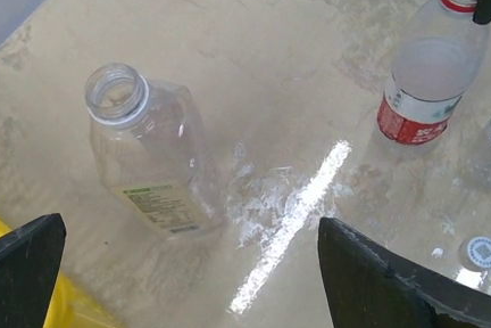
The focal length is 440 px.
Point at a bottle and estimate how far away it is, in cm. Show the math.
Pixel: (441, 52)
Endpoints: (405, 38), (478, 70)
Size in pixels = sqrt((478 - 405)**2 + (70 - 38)**2) = 80 px
True size ~ 5.7 cm
Distance from the camera = focal length * true size / size in pixels = 440 * 5.7 / 80 = 31.4 cm
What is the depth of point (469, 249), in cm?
40.7
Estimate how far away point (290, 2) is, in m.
0.57
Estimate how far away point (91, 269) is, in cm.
45.9
